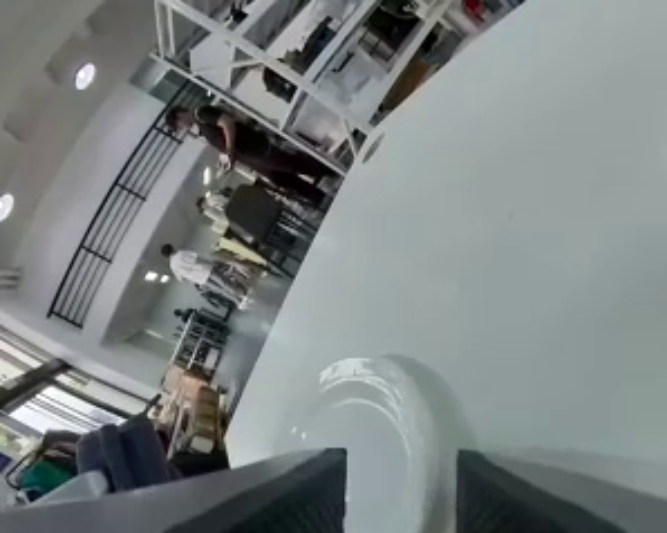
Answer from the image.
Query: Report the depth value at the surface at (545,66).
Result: roughly 0.21 m
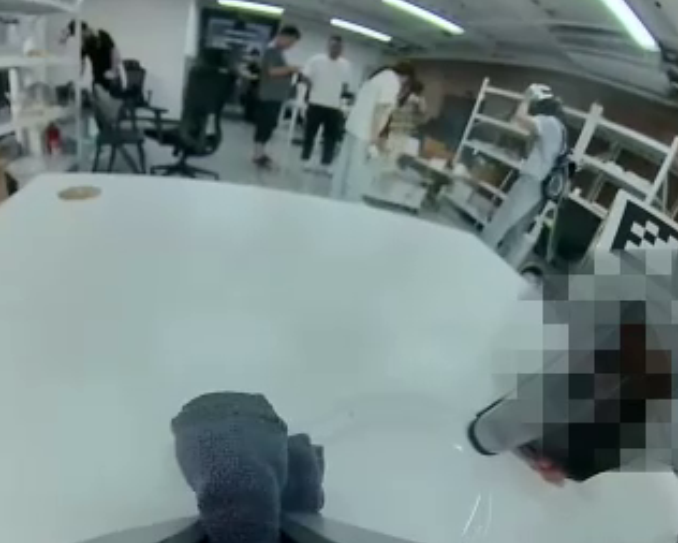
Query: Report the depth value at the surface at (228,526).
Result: roughly 0.06 m
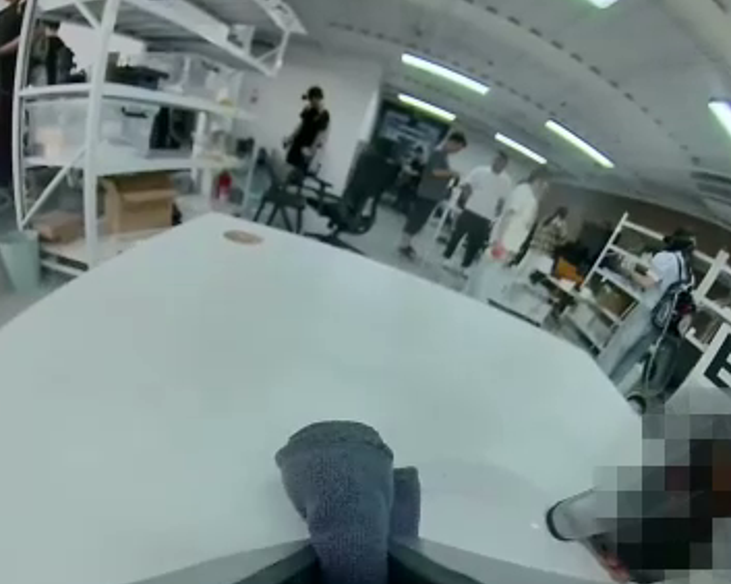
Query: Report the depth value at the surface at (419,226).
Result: roughly 4.42 m
